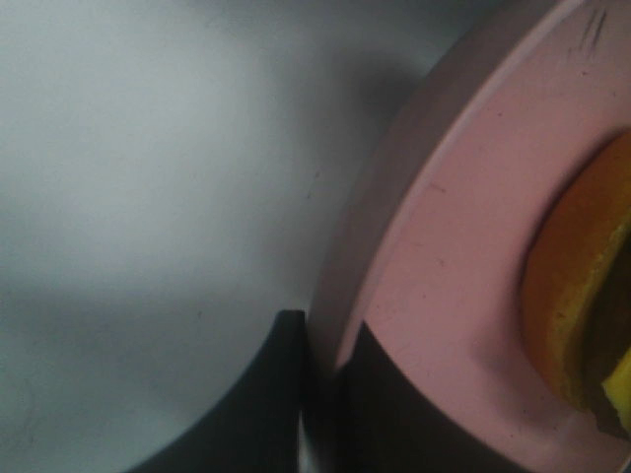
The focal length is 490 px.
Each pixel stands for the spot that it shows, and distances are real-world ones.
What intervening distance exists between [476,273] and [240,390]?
0.220ft

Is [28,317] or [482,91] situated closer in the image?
[482,91]

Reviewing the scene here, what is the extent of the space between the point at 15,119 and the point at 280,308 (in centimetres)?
13.4

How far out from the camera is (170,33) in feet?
0.58

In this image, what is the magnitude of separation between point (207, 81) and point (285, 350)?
0.13m

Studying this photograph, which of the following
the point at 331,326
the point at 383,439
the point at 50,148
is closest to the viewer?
the point at 383,439

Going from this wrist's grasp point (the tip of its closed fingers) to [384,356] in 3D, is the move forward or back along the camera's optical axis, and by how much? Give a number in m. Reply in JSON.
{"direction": "back", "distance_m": 0.028}

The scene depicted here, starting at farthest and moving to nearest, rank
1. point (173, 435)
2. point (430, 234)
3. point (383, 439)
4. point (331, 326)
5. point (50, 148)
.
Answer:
1. point (173, 435)
2. point (50, 148)
3. point (430, 234)
4. point (331, 326)
5. point (383, 439)

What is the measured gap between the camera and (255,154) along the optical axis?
0.21m

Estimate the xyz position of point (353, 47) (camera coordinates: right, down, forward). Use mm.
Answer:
(17, -76, 220)

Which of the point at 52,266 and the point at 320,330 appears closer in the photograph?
the point at 320,330

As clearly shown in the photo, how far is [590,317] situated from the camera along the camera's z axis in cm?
12.2

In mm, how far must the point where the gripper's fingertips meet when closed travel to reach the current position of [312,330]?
23

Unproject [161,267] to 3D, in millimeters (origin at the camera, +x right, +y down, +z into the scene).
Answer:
(-61, 20, 196)

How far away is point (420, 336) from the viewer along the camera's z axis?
0.387 feet

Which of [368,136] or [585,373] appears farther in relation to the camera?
[368,136]

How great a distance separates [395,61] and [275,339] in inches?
6.89

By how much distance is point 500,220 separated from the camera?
11.9 centimetres

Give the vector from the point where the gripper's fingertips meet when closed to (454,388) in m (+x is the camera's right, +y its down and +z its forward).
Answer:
(0.035, 0.012, 0.006)

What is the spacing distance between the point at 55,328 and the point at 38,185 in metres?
0.05

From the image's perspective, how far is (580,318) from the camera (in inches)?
4.78

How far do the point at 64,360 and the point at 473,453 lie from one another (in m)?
0.17

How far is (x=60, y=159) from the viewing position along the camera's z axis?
166mm

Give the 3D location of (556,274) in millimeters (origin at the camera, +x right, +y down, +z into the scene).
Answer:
(60, 14, 124)

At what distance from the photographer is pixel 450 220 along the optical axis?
0.11 m

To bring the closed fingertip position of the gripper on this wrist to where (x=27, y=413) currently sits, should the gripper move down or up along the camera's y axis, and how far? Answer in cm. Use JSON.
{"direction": "down", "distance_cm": 4.1}

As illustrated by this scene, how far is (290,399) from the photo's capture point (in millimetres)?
81
